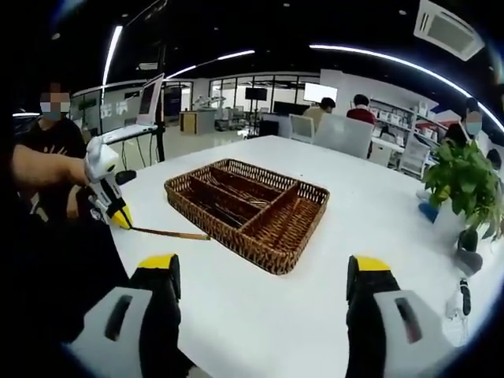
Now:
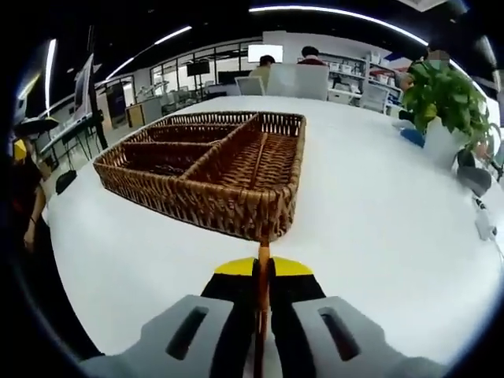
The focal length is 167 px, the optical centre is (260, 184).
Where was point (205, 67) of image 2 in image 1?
[263, 94]
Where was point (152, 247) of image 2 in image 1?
[210, 260]
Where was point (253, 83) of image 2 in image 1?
[304, 123]
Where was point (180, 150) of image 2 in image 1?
[236, 202]
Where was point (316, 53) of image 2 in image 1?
[366, 102]
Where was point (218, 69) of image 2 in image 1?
[275, 98]
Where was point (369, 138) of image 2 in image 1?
[384, 211]
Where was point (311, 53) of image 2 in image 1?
[362, 102]
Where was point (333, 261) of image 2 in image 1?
[307, 294]
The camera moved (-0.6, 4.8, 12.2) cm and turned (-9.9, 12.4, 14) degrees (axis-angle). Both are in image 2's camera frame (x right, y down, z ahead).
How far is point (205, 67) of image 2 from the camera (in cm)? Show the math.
Same point in image 1: (263, 94)
Lens distortion: too large to triangulate
Depth by eye ~ 312.8 cm
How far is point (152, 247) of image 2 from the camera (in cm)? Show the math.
Same point in image 1: (210, 260)
Lens distortion: too large to triangulate
Depth by eye ~ 12.7 cm
